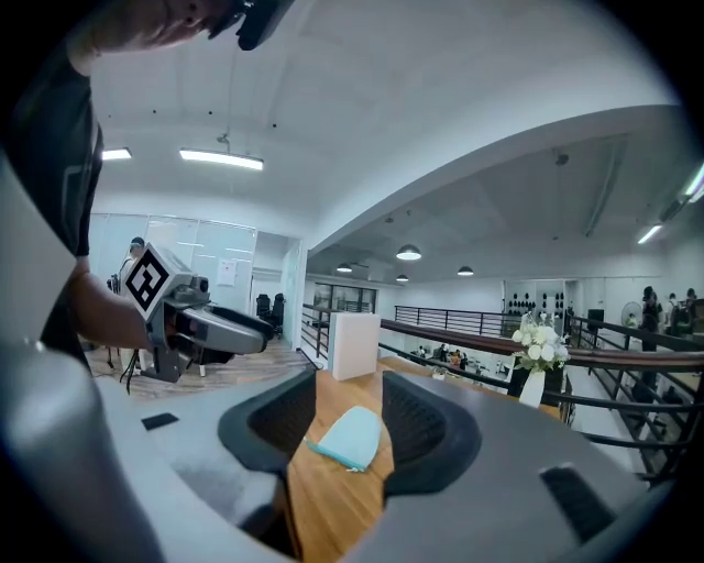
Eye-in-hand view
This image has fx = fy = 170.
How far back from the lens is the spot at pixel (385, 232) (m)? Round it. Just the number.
4.6

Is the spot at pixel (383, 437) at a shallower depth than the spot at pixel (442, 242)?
yes

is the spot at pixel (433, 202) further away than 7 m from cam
no

